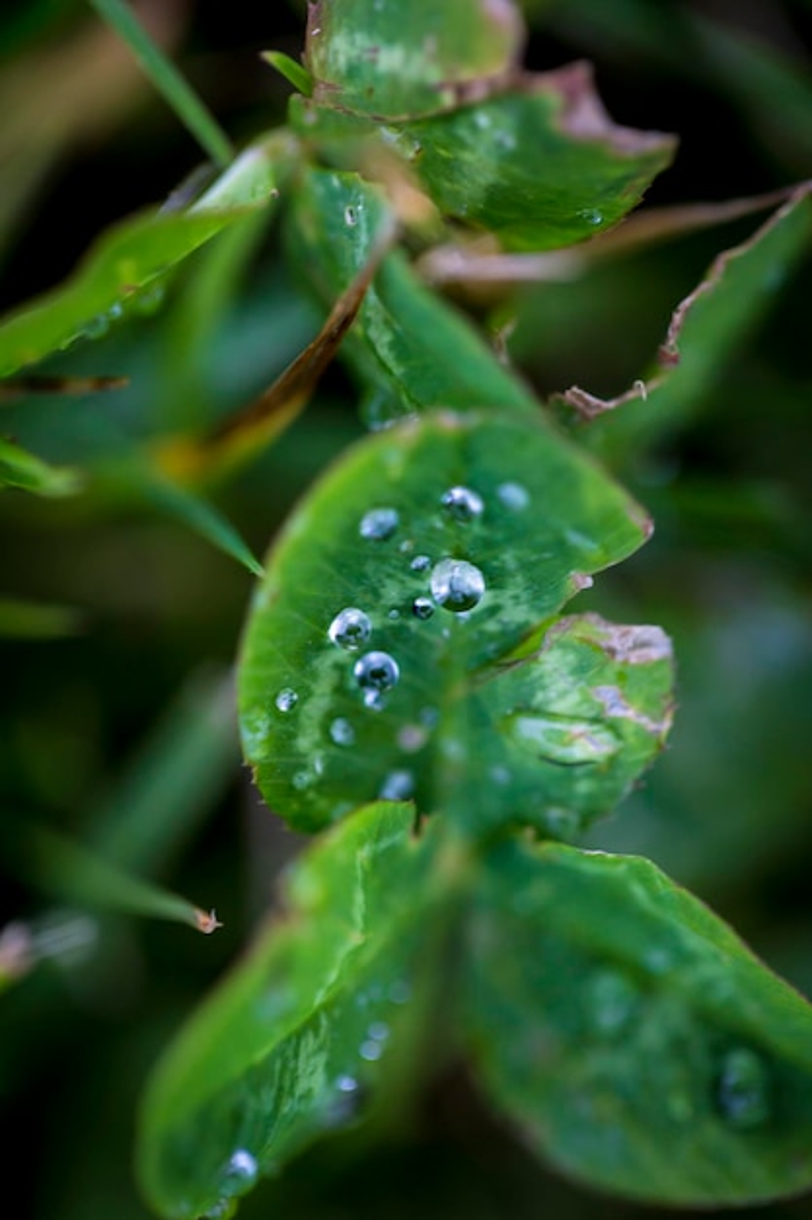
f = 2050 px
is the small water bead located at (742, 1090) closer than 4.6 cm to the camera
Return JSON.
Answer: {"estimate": false}
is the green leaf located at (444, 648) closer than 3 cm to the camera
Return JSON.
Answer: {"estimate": false}
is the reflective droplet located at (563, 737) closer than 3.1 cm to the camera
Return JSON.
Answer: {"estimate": false}
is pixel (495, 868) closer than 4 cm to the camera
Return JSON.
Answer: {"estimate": false}
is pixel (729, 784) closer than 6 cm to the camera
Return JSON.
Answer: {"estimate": false}
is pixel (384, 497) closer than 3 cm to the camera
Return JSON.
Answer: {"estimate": false}
